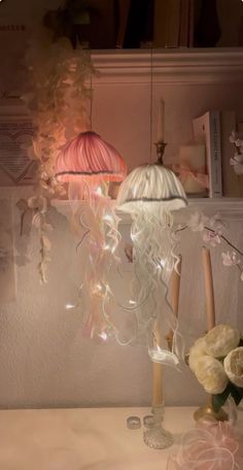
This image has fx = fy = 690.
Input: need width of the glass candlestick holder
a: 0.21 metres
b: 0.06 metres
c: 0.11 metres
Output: b: 0.06 metres
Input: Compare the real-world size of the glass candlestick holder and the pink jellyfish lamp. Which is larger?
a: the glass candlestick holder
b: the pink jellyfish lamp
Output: b: the pink jellyfish lamp
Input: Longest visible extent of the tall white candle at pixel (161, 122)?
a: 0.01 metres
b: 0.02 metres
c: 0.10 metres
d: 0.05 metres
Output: c: 0.10 metres
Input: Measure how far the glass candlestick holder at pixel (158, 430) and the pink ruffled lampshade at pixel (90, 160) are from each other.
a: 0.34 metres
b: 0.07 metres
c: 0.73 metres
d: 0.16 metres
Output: c: 0.73 metres
